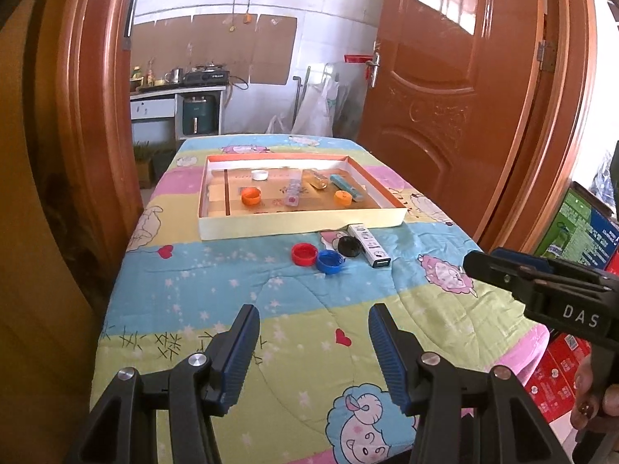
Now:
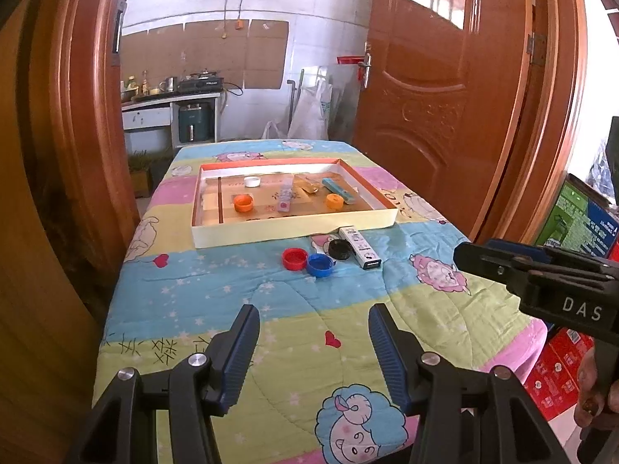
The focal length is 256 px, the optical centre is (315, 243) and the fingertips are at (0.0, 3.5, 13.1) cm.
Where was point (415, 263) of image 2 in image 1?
[423, 263]
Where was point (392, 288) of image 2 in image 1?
[402, 287]
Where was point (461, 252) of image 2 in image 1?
[470, 260]
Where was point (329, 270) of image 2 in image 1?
[338, 267]
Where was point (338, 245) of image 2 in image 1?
[347, 242]
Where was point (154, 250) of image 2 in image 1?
[158, 240]
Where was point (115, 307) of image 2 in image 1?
[116, 299]
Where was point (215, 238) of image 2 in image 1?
[222, 230]
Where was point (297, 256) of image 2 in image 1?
[307, 251]
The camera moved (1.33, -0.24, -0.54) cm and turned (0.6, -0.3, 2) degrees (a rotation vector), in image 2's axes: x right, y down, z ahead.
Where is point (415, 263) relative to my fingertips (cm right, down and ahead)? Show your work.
Same point in image 1: (423, 263)
Lens distortion: too large to triangulate
Estimated depth ≈ 32.4 cm
Right of the camera ≈ 13.3 cm
Down from the camera ≈ 2.8 cm
From the fingertips = (right, down, depth) - fingertips = (13.3, 2.8, 32.4) - (0.0, 3.5, 13.1) = (13.3, -0.7, 19.3) cm
Between the fingers? no
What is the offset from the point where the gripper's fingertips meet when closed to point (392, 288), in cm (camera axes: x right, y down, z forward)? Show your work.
Same point in image 1: (402, 287)
Lens distortion: too large to triangulate
Estimated depth ≈ 28.3 cm
Right of the camera ≈ 8.9 cm
Down from the camera ≈ 5.3 cm
From the fingertips = (right, down, depth) - fingertips = (8.9, 5.3, 28.3) - (0.0, 3.5, 13.1) = (8.9, 1.8, 15.2) cm
Between the fingers? no
